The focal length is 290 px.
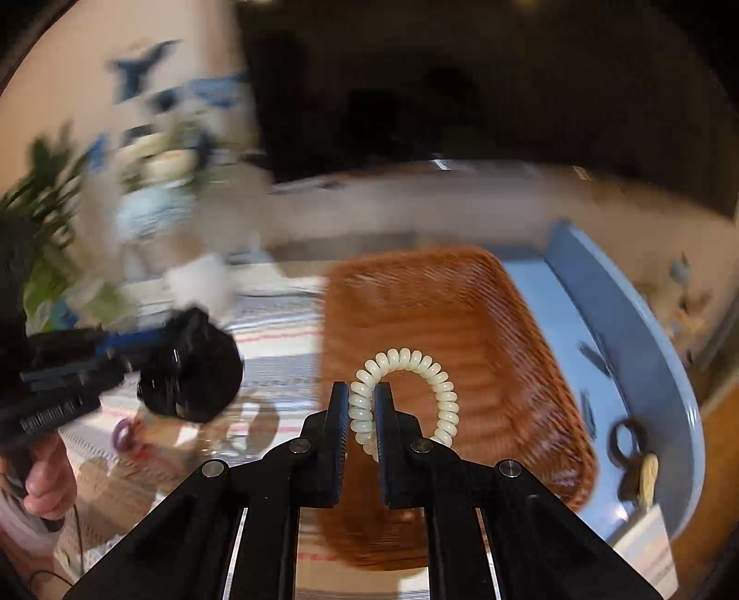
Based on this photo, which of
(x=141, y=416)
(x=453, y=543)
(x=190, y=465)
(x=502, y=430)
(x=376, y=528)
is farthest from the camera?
(x=141, y=416)

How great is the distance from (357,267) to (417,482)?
26.6 cm

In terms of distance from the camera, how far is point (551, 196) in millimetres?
351

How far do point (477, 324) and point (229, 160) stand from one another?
0.362m

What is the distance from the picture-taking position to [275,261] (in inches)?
16.54

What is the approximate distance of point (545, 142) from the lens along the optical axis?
0.212 metres

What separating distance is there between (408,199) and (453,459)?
37.5 centimetres

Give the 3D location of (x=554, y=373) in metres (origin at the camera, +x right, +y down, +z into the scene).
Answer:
(0.149, 0.045, 0.184)

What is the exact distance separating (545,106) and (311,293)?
0.375 meters

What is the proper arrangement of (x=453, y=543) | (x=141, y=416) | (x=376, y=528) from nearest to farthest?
(x=453, y=543)
(x=376, y=528)
(x=141, y=416)

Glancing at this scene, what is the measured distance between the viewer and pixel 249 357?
330 mm

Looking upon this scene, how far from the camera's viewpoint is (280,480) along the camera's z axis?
0.066 m

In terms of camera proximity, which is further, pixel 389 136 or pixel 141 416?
pixel 141 416

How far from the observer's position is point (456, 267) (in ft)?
1.044

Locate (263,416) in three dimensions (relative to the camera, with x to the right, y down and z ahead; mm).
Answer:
(-104, 104, 270)

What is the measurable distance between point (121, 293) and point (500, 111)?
0.648 metres

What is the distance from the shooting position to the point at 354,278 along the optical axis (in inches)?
12.57

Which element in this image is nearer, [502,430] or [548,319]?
[502,430]

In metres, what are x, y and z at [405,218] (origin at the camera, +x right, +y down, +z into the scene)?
(0.062, -0.145, 0.402)

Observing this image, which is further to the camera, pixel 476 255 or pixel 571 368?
pixel 476 255

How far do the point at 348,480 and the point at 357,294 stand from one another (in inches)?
8.04

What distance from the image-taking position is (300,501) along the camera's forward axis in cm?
6.5

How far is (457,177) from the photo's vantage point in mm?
351
